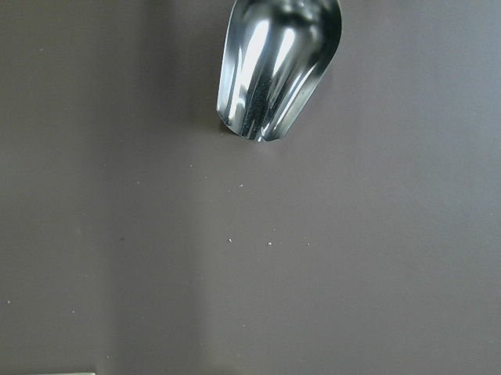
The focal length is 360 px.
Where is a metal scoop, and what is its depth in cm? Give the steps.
Position in the image: (282, 42)
Edge pixels: (223, 59), (321, 74)
Size in the image = √((321 − 223)² + (74 − 59)²) = 99 px
Physical size ≈ 8.6 cm
Distance = focal length × physical size / size in the image = 360 × 8.6 / 99 = 31.3 cm
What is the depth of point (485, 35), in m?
0.344
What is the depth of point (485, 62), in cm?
34.6
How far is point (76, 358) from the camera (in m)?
0.362
